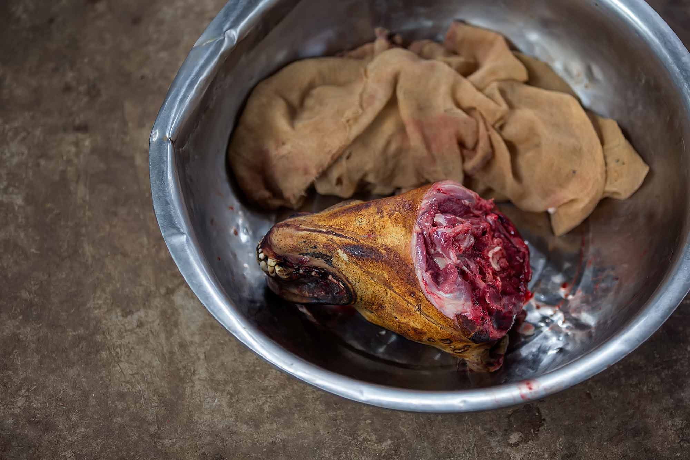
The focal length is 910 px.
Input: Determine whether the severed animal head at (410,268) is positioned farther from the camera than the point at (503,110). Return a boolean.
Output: false
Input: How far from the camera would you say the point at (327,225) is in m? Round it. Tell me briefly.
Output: About 0.64 m.
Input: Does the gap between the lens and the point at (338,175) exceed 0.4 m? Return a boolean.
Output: true
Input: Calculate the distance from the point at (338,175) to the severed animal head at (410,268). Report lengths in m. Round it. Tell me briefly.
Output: Looks like 0.15 m.
